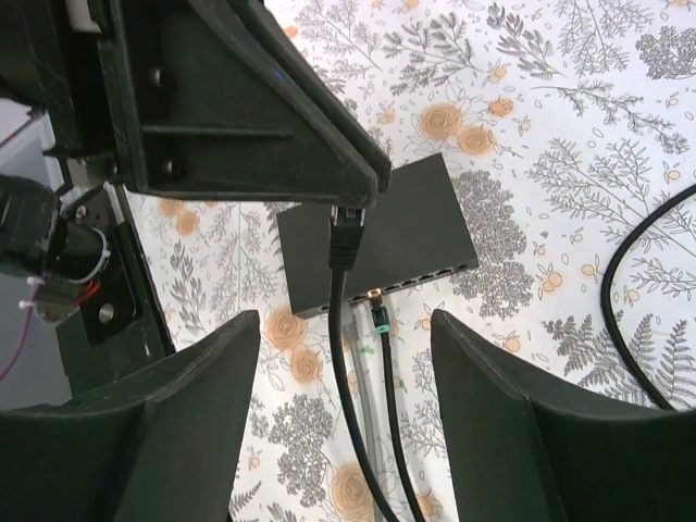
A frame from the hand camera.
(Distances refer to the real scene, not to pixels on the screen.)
How far are point column 370, row 413 and point column 417, row 449 from each other? 4.4 centimetres
What's the camera's distance to point column 482, row 345? 10.8 centimetres
Does the camera see point column 417, row 449 at a greater distance than point column 307, row 127? yes
